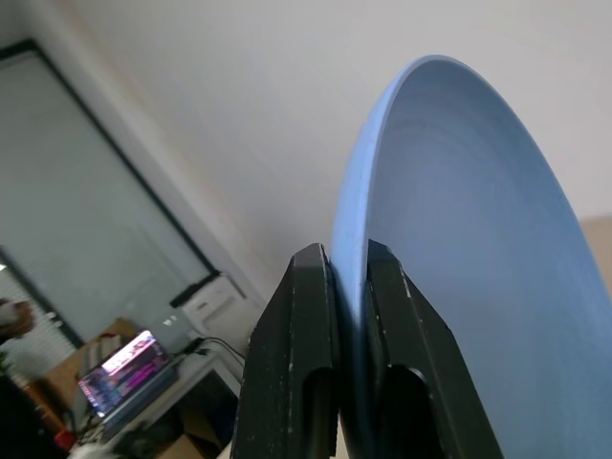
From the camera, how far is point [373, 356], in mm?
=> 64 millimetres
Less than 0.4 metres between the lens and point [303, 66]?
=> no
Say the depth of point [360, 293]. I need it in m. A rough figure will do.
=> 0.07 metres
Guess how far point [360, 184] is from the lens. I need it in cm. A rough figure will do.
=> 8 centimetres
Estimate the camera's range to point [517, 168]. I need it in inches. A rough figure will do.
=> 7 inches
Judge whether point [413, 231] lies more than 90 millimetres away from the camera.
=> yes
